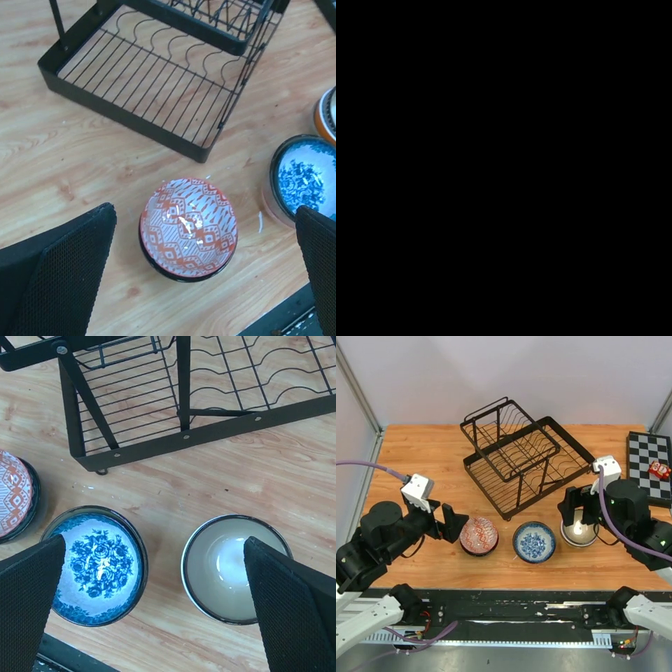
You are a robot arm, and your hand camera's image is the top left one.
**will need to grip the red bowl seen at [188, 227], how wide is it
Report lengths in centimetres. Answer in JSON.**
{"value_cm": 11.9}

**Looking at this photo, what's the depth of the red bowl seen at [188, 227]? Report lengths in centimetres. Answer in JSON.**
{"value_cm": 40.1}

